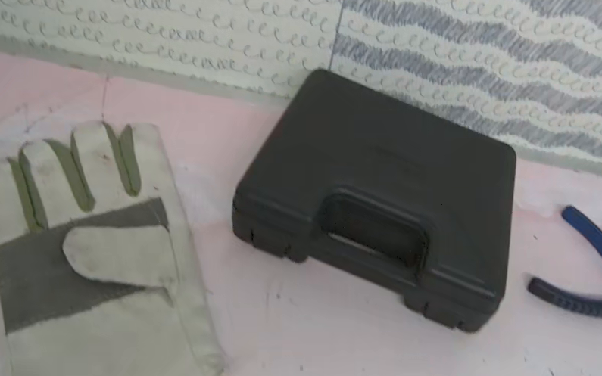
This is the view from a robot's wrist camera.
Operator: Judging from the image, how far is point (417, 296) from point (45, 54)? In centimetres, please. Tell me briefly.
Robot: Around 45.8 centimeters, point to point.
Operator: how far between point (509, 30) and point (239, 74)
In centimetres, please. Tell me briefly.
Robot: About 30.1 centimeters apart.
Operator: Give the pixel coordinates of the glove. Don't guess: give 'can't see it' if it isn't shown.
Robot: (93, 268)
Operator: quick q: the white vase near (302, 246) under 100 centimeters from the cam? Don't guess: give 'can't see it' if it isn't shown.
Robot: can't see it
